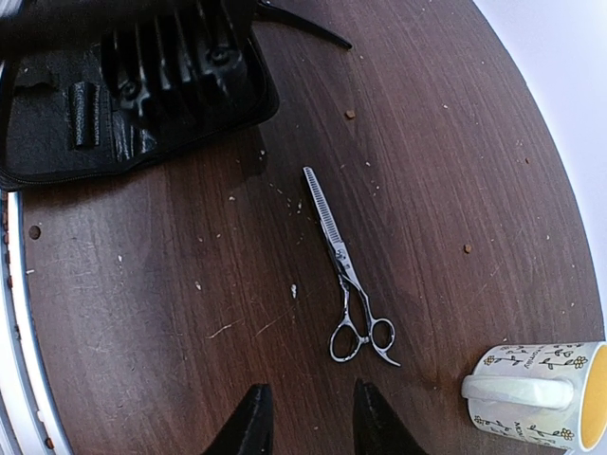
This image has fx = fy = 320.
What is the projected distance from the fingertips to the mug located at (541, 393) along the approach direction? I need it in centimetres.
about 3.1 centimetres
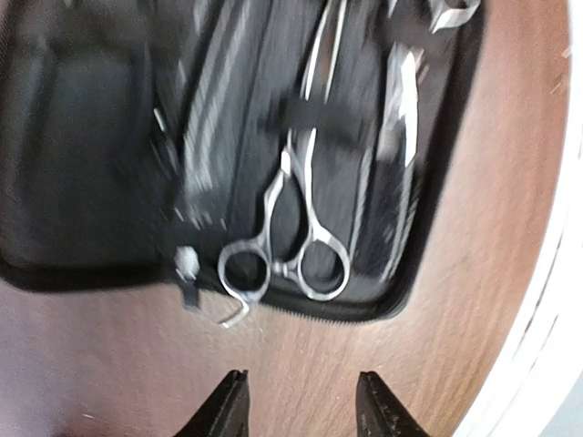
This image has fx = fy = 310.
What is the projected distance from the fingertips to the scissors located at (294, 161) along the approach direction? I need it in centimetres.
about 5.7 centimetres
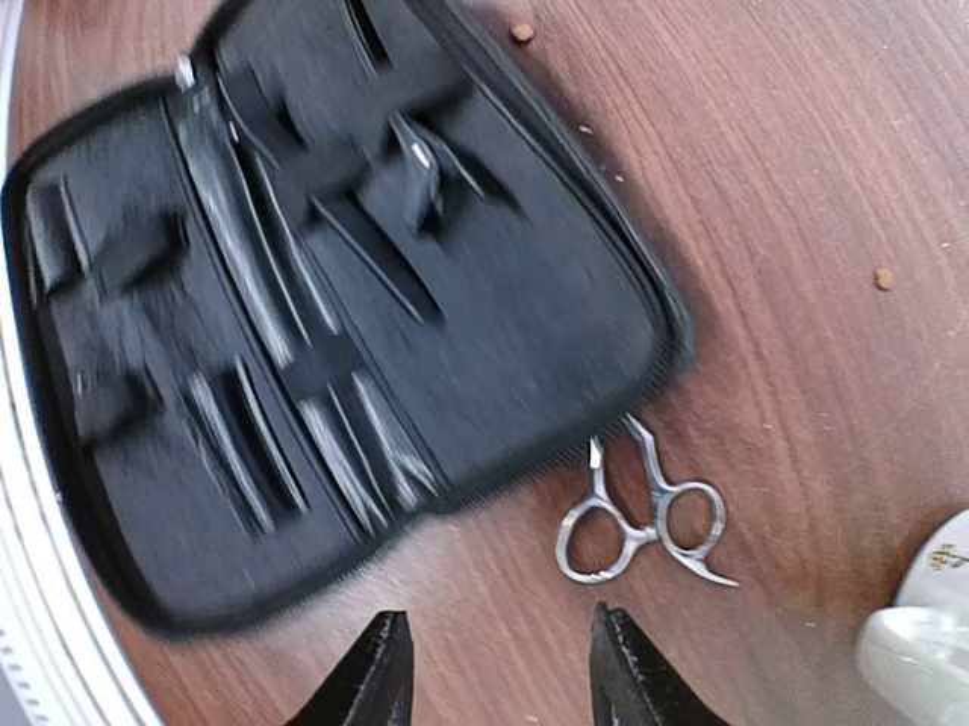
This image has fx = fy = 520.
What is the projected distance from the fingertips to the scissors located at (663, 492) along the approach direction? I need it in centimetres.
about 6.5 centimetres
